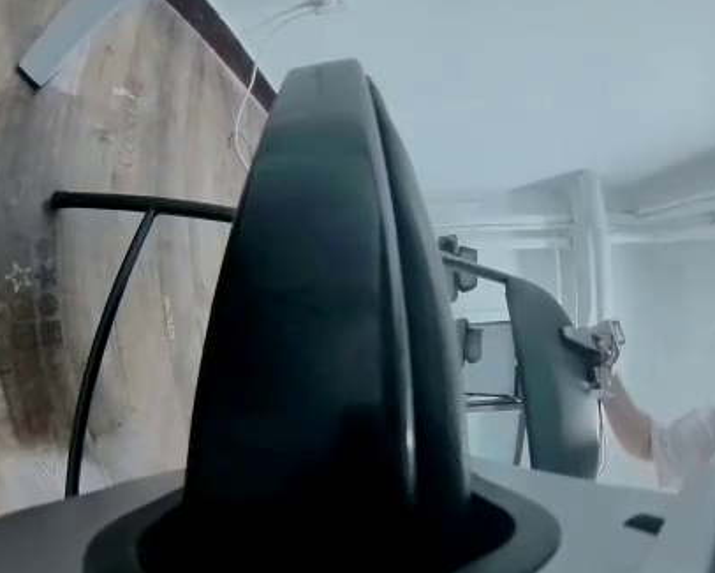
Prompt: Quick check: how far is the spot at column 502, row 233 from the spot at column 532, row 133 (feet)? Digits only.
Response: 3.1

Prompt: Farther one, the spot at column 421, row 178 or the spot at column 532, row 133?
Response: spot at column 421, row 178

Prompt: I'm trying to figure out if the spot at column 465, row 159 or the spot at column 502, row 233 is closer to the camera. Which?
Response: spot at column 465, row 159

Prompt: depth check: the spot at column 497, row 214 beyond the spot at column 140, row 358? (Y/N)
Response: Y

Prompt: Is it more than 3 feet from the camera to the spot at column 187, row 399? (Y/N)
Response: N

